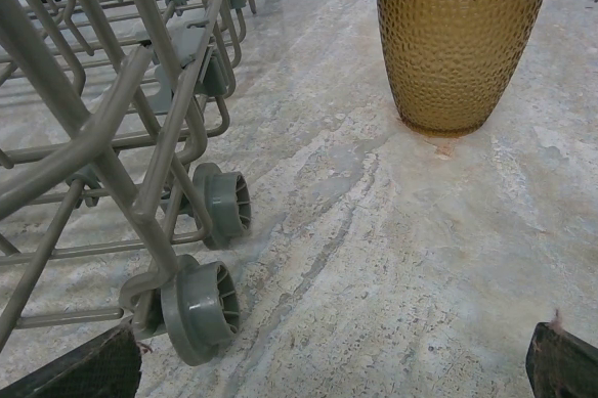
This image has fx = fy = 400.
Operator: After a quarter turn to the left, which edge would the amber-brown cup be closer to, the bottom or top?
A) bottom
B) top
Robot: B
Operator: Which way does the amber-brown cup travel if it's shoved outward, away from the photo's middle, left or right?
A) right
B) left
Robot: A
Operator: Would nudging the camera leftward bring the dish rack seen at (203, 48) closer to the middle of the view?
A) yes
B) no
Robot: A
